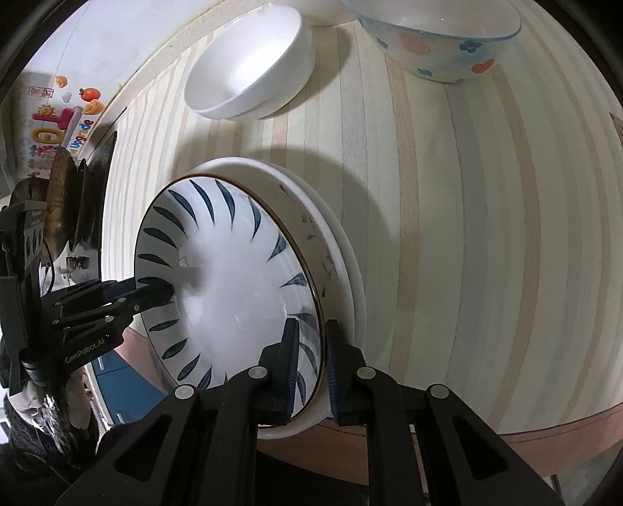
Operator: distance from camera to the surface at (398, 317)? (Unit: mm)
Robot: 142 mm
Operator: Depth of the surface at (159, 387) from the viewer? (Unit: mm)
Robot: 289 mm
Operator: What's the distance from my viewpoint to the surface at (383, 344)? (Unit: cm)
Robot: 14.7 cm
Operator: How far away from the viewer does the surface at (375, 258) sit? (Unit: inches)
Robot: 5.8 in
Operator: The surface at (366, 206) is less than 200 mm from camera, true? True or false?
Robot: True
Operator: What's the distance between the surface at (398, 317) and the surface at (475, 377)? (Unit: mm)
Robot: 73 mm
